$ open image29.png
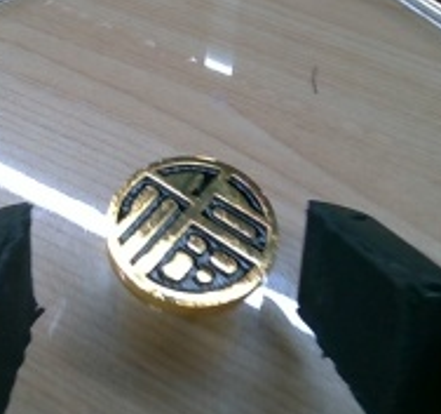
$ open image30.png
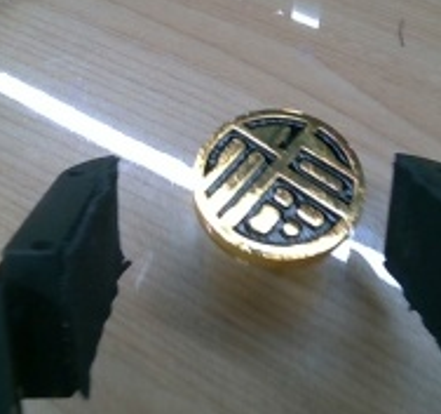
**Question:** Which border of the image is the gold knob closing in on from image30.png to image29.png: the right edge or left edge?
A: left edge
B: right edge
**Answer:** A: left edge

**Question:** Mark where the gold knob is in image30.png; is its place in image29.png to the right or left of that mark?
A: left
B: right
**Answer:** A: left

